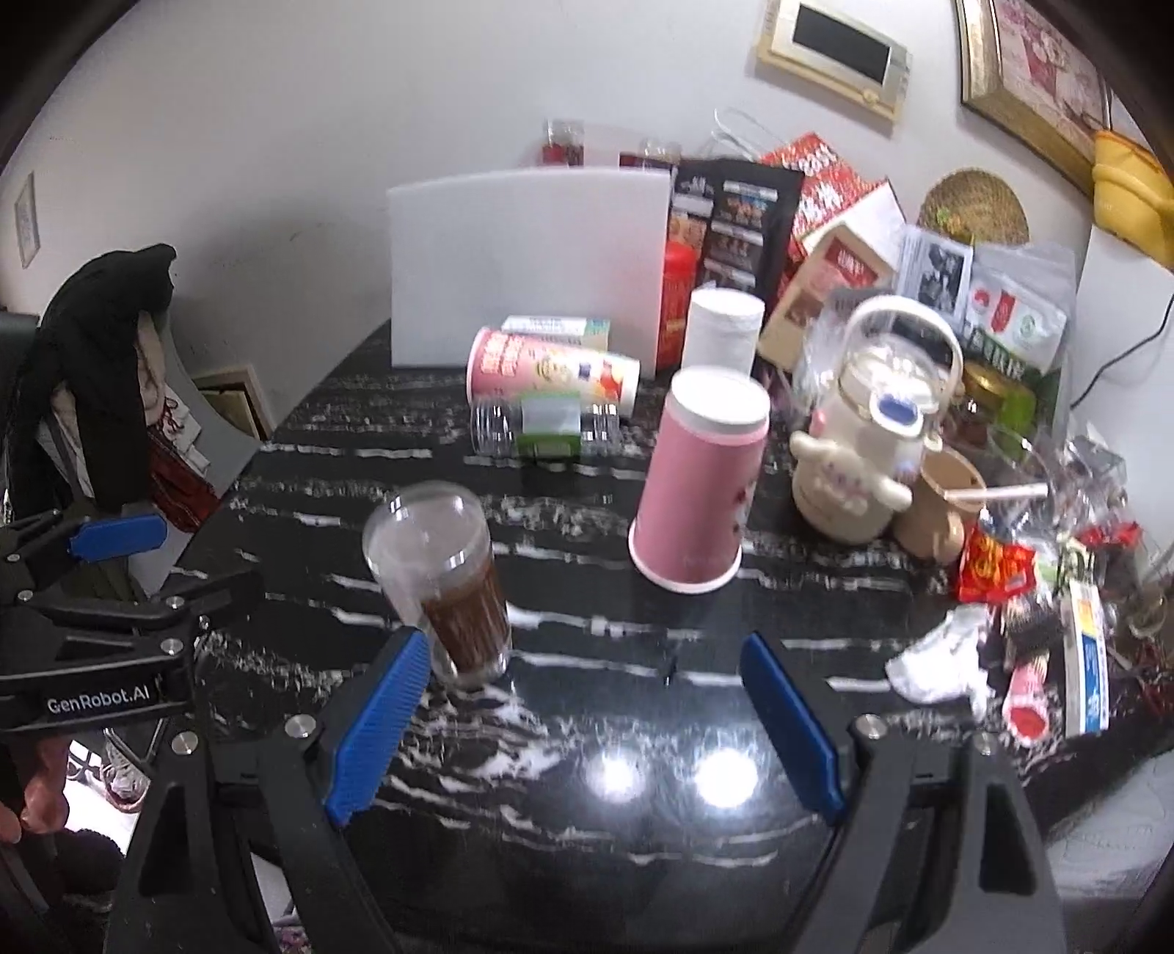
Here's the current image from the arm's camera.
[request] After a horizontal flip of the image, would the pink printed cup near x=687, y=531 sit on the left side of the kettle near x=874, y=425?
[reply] no
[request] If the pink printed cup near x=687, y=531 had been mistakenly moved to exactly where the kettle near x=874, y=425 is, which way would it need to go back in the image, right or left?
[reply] left
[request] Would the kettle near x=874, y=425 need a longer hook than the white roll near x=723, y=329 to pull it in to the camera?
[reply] no
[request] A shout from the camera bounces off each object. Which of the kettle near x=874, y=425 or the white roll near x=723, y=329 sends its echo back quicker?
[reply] the kettle
